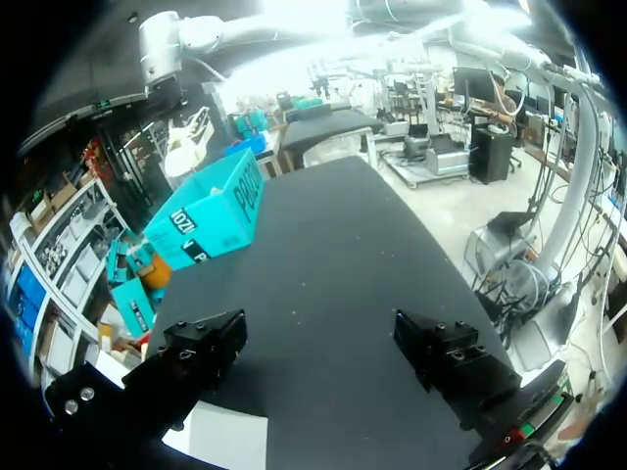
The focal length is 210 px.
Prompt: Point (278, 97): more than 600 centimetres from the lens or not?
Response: No.

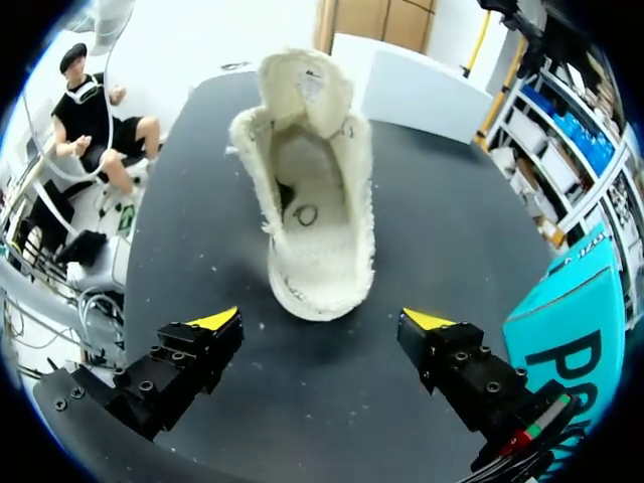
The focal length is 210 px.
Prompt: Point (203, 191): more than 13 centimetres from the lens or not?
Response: Yes.

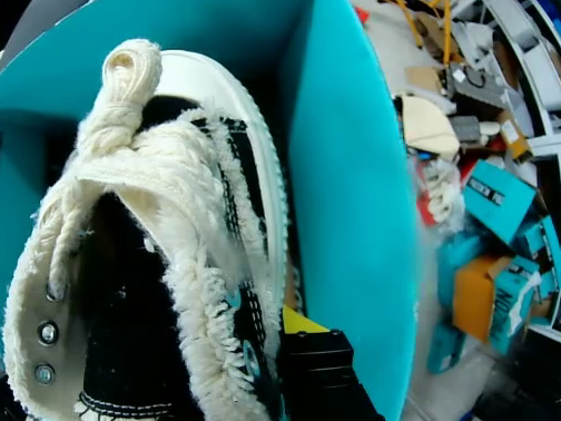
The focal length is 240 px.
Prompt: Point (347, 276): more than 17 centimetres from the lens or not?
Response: No.

